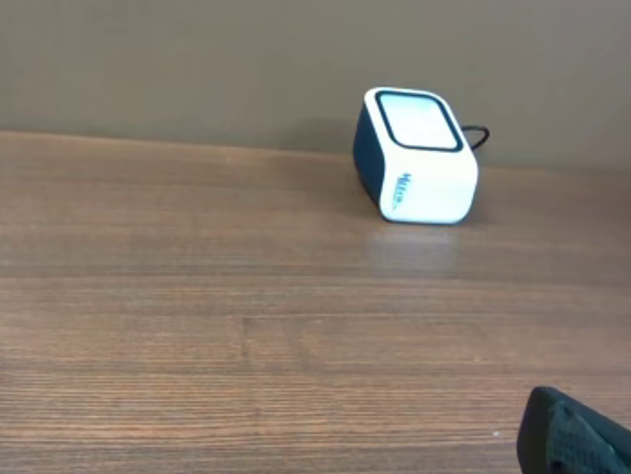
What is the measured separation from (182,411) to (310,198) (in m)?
0.28

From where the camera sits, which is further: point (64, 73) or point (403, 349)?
point (64, 73)

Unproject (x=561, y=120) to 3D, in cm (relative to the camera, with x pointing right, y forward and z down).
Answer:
(28.0, 72.2, -13.5)

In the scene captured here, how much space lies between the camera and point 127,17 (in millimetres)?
535

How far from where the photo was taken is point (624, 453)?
0.08 metres

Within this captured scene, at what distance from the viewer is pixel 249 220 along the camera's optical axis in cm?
49.5

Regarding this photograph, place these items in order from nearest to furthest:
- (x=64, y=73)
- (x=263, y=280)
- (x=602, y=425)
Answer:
1. (x=602, y=425)
2. (x=263, y=280)
3. (x=64, y=73)

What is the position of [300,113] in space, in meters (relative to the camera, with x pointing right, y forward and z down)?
(-0.018, 0.636, -0.133)

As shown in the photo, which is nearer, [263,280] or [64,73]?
[263,280]

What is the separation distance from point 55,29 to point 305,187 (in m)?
0.28

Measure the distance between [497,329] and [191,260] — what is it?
22.4cm

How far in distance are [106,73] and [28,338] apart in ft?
1.06

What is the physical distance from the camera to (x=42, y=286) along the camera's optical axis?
0.37 meters

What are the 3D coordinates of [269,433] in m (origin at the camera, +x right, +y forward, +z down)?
(-0.026, 0.316, 0.104)

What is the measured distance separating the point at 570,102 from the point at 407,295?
1.285ft

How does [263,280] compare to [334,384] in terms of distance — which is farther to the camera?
[263,280]

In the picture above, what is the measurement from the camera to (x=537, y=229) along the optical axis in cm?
58.9

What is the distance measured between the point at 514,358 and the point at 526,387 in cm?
2.6

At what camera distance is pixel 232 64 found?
0.59m

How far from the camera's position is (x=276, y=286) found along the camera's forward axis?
1.397 ft

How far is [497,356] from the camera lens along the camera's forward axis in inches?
16.25

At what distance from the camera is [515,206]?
62.5 centimetres

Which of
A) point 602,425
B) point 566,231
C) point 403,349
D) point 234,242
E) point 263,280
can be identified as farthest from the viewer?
point 566,231
